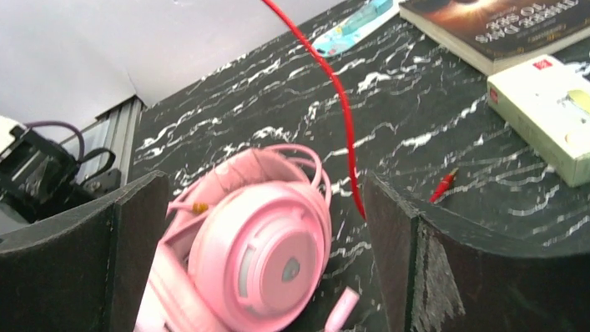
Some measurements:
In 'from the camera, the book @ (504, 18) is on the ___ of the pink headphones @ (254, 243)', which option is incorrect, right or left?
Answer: left
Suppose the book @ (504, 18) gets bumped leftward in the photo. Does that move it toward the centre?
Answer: yes
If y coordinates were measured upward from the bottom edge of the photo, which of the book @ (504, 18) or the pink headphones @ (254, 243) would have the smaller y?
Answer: the pink headphones
